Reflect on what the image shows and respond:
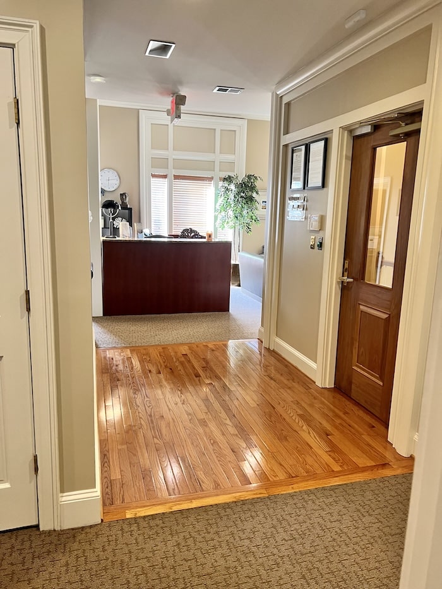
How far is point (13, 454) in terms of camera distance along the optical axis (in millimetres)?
1906

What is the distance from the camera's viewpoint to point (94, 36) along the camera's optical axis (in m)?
3.22

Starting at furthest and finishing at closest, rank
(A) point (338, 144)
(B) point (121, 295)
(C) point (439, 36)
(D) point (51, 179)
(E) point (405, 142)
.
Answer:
(B) point (121, 295) > (A) point (338, 144) > (E) point (405, 142) > (C) point (439, 36) > (D) point (51, 179)

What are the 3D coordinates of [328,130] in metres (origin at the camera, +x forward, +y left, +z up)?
(3.43, -0.85, 1.30)

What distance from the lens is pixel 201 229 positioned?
8469 mm

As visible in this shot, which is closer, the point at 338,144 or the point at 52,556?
the point at 52,556

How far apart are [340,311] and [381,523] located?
1765mm

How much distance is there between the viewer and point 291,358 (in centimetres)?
421

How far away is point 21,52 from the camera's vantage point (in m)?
1.63

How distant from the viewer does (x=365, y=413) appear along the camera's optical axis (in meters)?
3.23

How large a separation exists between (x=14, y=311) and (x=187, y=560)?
1269 millimetres

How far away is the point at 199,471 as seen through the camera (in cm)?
246

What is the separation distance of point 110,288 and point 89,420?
12.7 feet

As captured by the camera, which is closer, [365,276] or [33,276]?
[33,276]

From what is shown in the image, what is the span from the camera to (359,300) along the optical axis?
3297 millimetres

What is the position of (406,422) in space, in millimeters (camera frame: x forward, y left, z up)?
(2641, -1130, -778)

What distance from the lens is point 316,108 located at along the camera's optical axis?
11.9ft

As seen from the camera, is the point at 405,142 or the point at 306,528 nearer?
the point at 306,528

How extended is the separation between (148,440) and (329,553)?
132cm

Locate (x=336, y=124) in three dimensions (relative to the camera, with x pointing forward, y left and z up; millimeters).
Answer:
(3307, -880, 1297)

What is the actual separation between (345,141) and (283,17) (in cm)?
97

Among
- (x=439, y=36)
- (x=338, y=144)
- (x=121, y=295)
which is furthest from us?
(x=121, y=295)

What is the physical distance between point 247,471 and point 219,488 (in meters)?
0.23
